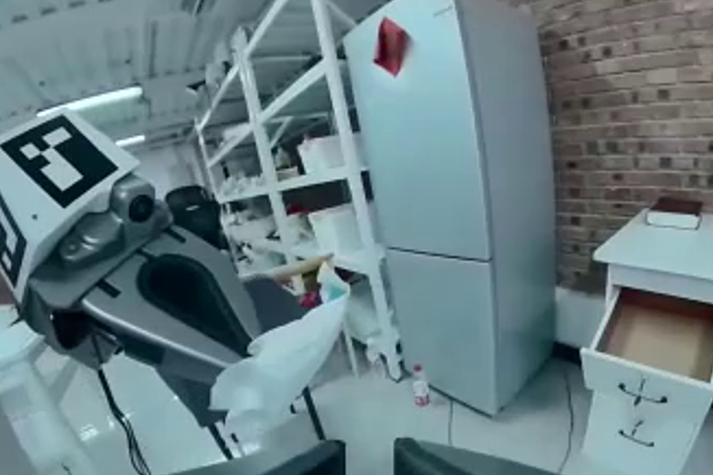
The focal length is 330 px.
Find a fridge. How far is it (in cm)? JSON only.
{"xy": [456, 128], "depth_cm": 94.4}
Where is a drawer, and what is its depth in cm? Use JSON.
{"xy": [655, 353], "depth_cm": 70.4}
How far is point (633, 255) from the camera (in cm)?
70.9
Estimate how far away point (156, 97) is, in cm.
411.0
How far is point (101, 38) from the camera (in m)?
2.333
